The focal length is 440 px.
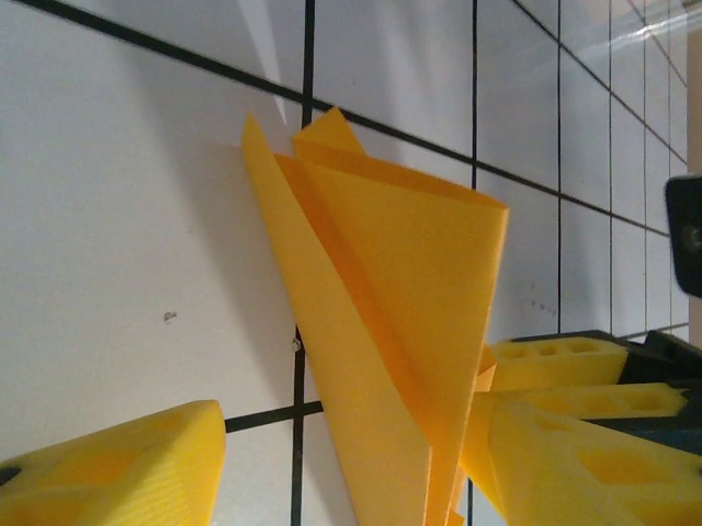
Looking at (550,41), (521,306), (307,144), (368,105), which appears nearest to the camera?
(307,144)

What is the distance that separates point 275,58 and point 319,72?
0.056ft

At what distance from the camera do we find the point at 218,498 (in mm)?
119

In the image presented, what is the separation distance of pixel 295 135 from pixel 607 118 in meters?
0.308

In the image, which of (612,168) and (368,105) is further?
(612,168)

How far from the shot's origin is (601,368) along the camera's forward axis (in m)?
0.146

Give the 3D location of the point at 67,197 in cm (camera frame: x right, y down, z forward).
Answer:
(-6.3, -1.5, 9.6)

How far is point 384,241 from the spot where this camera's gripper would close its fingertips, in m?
0.041

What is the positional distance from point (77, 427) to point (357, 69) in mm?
139

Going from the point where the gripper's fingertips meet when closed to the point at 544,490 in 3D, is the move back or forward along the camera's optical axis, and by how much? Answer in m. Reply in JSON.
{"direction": "back", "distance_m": 0.024}

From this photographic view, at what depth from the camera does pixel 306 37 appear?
0.464 feet

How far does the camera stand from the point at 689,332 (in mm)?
545

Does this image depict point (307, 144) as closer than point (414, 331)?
No

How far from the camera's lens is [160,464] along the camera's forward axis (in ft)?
0.216

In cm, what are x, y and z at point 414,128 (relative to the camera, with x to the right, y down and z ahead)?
(2.7, -5.6, 17.8)

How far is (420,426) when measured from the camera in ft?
0.351

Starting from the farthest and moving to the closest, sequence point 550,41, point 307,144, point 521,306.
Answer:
1. point 550,41
2. point 521,306
3. point 307,144

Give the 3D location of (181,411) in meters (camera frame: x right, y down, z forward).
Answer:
(-0.033, 0.029, 0.085)

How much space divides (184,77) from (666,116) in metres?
0.547

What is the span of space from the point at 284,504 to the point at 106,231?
0.313ft

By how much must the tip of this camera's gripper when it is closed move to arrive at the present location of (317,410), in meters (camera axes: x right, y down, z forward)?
(-0.012, 0.013, 0.049)

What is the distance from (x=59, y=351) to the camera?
9.5 cm

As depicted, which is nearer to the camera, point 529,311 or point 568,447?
point 568,447

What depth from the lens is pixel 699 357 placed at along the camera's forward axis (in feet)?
0.462

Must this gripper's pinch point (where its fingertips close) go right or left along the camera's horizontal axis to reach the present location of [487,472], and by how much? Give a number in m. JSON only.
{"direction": "right", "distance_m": 0.036}

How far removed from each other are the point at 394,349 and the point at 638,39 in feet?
1.511

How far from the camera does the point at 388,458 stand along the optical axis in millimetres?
117
